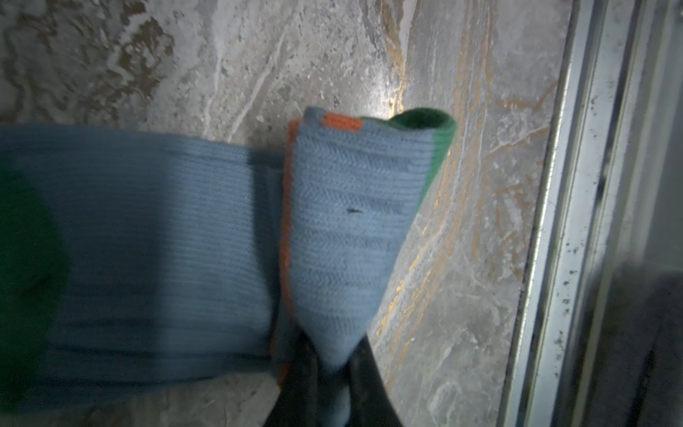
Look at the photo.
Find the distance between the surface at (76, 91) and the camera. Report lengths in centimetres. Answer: 7.6cm
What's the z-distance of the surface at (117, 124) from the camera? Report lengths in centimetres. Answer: 8.0cm
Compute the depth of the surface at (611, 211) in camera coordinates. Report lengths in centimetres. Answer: 14.5cm
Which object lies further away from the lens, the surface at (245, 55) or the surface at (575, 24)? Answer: the surface at (575, 24)
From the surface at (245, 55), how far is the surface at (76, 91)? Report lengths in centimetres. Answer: 5.4cm
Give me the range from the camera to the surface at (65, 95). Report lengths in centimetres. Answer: 7.5cm
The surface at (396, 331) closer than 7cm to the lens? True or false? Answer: false
